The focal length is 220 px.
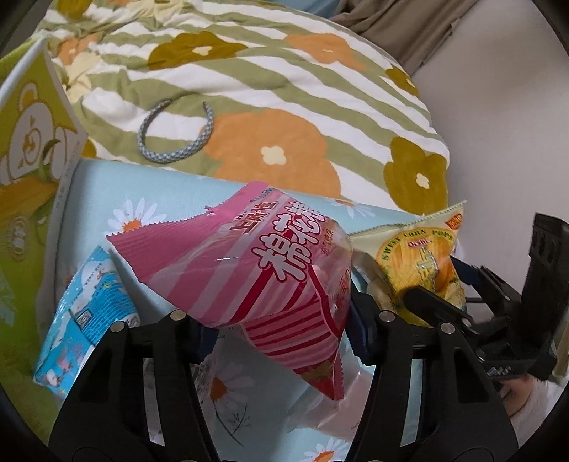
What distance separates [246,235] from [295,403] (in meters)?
0.15

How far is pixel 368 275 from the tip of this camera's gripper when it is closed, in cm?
6.9

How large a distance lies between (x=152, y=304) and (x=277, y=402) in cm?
12.2

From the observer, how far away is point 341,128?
1.560 ft

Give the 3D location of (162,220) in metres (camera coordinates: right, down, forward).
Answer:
(-0.088, 0.002, 0.142)

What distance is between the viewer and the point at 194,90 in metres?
0.38

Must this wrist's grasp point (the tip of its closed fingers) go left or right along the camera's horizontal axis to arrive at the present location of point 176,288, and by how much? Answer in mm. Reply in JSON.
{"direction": "left", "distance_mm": 37}

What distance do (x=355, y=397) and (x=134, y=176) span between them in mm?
242

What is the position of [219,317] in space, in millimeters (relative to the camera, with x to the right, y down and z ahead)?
(-23, 35, 70)

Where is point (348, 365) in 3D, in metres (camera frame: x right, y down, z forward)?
(0.051, 0.118, 0.139)

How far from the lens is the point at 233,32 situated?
1.557ft

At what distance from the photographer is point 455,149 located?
2.216ft

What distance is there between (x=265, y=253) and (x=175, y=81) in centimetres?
45.2

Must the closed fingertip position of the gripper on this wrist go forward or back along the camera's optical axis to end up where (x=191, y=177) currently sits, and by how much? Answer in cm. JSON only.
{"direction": "forward", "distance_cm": 3.3}

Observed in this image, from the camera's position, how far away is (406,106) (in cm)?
60.3

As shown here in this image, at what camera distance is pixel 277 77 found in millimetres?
448

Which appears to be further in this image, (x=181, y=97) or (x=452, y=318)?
(x=181, y=97)

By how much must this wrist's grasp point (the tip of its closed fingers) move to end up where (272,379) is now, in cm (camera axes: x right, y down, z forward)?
(-0.8, 8.8, 0.3)

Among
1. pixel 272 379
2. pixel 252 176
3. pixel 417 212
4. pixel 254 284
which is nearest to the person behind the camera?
pixel 254 284

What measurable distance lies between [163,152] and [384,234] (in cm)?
35.7

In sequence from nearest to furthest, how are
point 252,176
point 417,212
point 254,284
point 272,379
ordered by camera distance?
point 254,284
point 272,379
point 252,176
point 417,212

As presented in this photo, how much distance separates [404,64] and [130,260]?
1.39m

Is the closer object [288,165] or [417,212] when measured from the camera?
[288,165]

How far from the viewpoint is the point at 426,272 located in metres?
0.12

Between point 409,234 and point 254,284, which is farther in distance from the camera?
point 409,234

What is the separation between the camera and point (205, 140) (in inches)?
14.02

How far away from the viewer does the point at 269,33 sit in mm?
520
